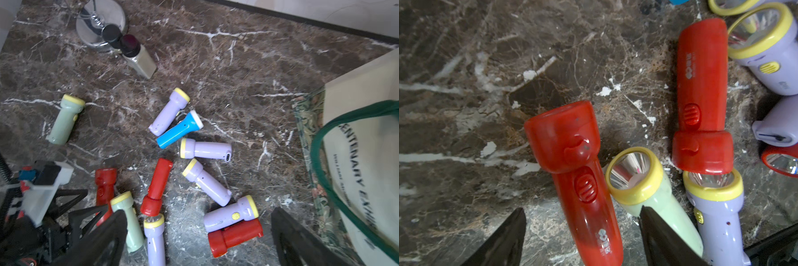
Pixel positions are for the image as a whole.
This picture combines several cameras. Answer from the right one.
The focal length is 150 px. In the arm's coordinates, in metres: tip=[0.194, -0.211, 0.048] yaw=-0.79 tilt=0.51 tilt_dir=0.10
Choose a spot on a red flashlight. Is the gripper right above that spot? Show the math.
Red flashlight: pixel (574, 163)
Spot straight below the gripper: (581, 213)
Error right in the picture ≈ -0.006 m
Error up in the picture ≈ 0.033 m
Picture right, in the arm's axes = (cos(yaw), sin(yaw)) = (cos(-0.79), sin(-0.79)) = (0.704, -0.710)
Picture up, in the arm's axes = (-sin(yaw), cos(yaw)) = (0.710, 0.704)
Move = error right × picture right + error up × picture up = -0.006 × (0.704, -0.710) + 0.033 × (0.710, 0.704) = (0.019, 0.027) m
New position = tip + move = (0.194, -0.211) + (0.019, 0.027) = (0.213, -0.184) m
Length of the move = √(0.019² + 0.027²) = 0.033 m
Lined up (within 0.02 m)? 0.033 ≥ 0.02, so no
